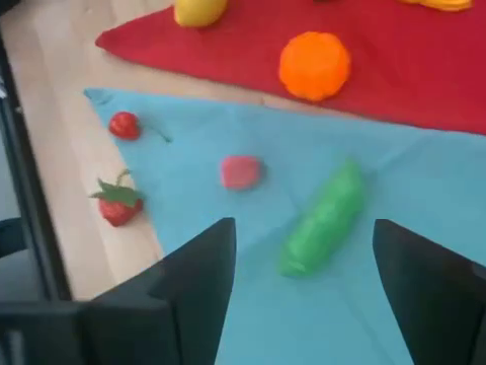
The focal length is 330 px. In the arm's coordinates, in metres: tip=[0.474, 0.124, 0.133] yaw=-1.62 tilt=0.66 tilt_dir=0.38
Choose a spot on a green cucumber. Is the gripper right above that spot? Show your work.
Green cucumber: pixel (326, 219)
Going straight down, the gripper lands at: (352, 247)
Error right in the picture: about -0.014 m
Error up in the picture: about 0.017 m
Picture right, in the arm's axes = (cos(yaw), sin(yaw)) = (cos(-1.62), sin(-1.62)) = (-0.049, -0.999)
Picture up, in the arm's axes = (-sin(yaw), cos(yaw)) = (0.999, -0.049)
Move = error right * picture right + error up * picture up = -0.014 * (-0.049, -0.999) + 0.017 * (0.999, -0.049) = (0.018, 0.013) m
New position = tip + move = (0.474, 0.124) + (0.018, 0.013) = (0.492, 0.137) m
Length of the move = sqrt(0.018^2 + 0.013^2) = 0.022 m
Lined up (within 0.02 m)? 0.022 >= 0.02, so no
